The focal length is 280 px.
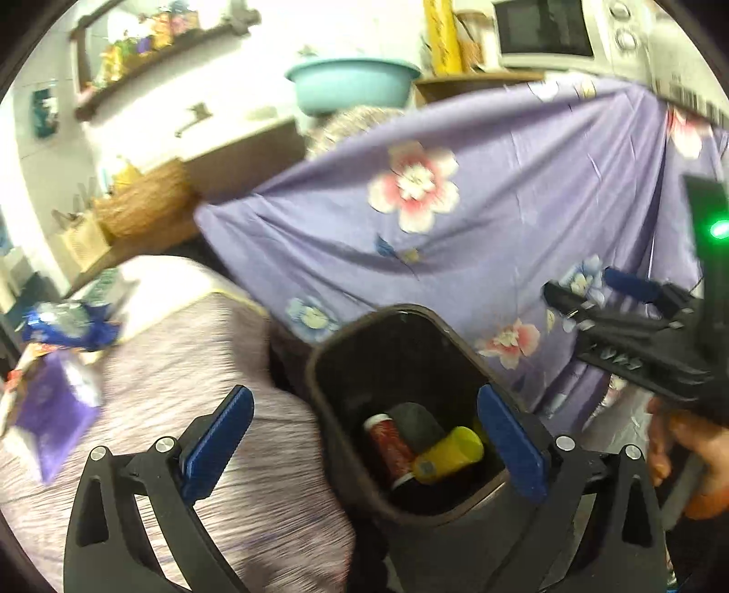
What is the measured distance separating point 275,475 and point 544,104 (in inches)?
20.25

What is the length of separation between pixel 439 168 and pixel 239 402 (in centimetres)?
43.5

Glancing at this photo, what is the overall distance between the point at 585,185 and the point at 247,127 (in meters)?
0.581

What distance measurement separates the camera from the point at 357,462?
10.91 inches

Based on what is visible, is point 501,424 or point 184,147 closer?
point 501,424

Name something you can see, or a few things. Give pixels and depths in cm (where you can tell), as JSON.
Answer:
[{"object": "red can", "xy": [392, 445], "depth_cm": 49.5}, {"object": "crumpled blue wrapper", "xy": [69, 324]}, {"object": "purple packet", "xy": [50, 411]}, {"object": "wicker basket", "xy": [146, 205], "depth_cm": 46.6}]

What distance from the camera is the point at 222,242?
0.516 metres

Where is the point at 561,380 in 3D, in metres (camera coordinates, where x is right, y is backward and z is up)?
(0.388, -0.441, -0.148)

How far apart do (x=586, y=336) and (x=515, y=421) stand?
2.58 inches

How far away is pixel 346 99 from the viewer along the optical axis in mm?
500

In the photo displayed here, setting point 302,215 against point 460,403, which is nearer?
point 460,403

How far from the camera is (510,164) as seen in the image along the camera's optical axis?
337 mm

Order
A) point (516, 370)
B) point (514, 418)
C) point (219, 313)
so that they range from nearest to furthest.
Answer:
point (514, 418)
point (219, 313)
point (516, 370)

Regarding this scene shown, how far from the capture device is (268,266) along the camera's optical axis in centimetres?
56.6

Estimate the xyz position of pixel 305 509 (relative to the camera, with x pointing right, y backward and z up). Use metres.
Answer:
(-0.045, -0.166, -0.152)

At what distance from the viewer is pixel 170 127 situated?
648mm

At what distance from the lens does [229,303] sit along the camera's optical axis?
0.876 feet

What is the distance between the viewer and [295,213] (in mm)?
499
